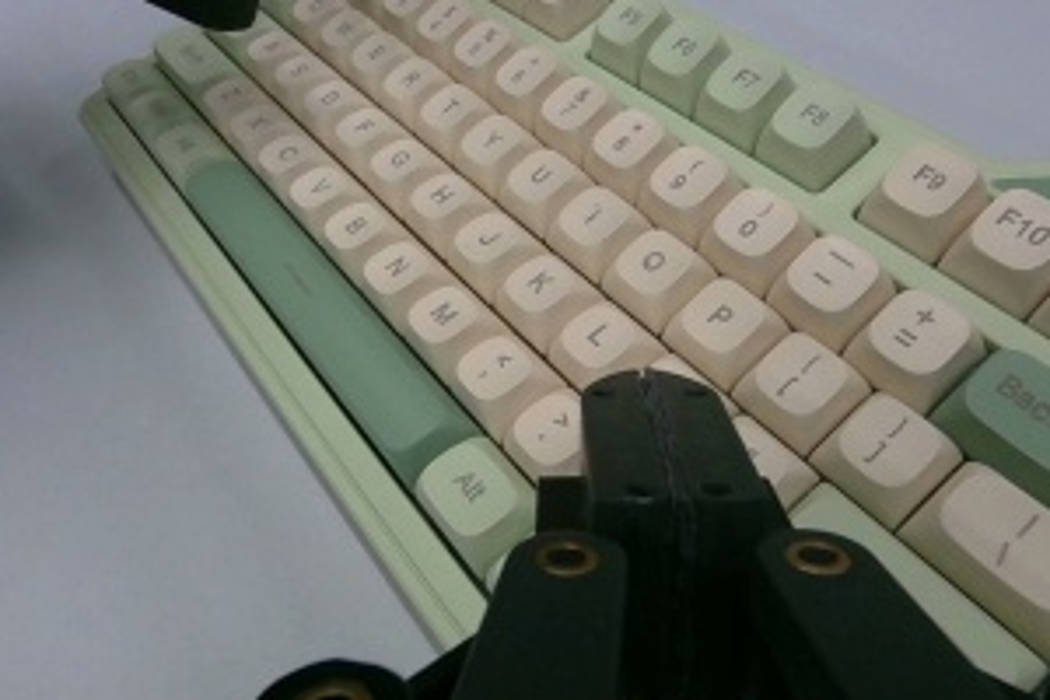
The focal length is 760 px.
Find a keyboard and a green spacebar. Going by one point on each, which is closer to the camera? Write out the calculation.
Keyboard: pixel (498, 187), depth ≈ 17.9 cm
Green spacebar: pixel (390, 393), depth ≈ 15.3 cm
Depths: 15.3 < 17.9
Answer: green spacebar
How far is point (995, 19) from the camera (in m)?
0.217
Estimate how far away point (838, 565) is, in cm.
6.6
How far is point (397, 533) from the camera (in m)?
0.141
